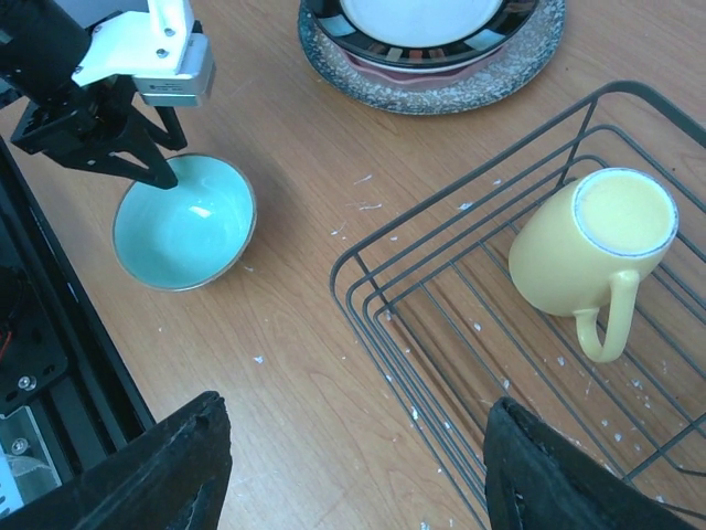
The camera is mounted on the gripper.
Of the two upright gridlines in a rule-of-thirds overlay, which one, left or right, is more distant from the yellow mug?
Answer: Left
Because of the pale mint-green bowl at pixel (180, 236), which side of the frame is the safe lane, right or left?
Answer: Right
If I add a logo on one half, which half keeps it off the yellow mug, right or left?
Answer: Left
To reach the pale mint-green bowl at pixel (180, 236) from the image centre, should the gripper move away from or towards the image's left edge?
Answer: Towards
